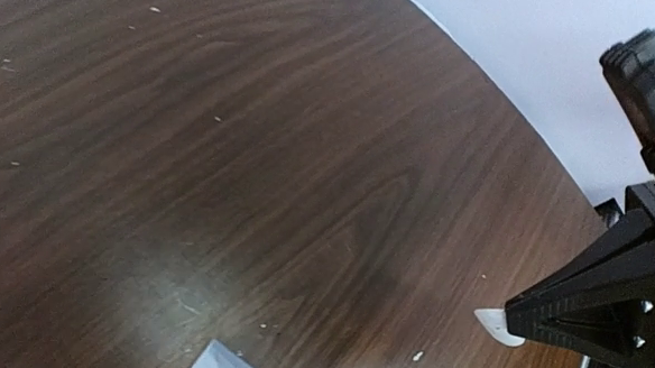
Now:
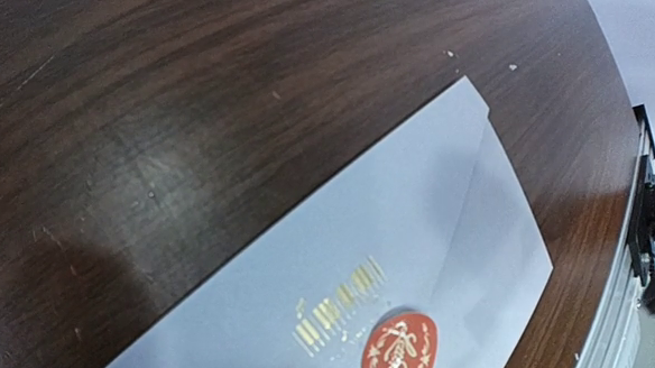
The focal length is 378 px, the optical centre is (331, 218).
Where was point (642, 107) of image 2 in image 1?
[613, 203]
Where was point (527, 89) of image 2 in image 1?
[435, 364]
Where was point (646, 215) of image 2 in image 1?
[612, 342]
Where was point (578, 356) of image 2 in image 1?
out of view
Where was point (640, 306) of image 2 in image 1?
out of view
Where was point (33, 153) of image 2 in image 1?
out of view
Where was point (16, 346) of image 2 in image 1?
on the gripper
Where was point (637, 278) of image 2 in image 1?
out of view
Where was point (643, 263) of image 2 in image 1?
out of view
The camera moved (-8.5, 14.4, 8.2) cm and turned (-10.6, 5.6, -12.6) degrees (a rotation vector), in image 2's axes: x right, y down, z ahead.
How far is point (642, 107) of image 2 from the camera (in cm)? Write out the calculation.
In image 1: (613, 203)
Lens distortion: too large to triangulate
Estimated depth ≈ 41.9 cm
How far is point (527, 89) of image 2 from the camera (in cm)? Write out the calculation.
In image 1: (435, 364)
Lens distortion: too large to triangulate
Estimated depth ≈ 19.3 cm
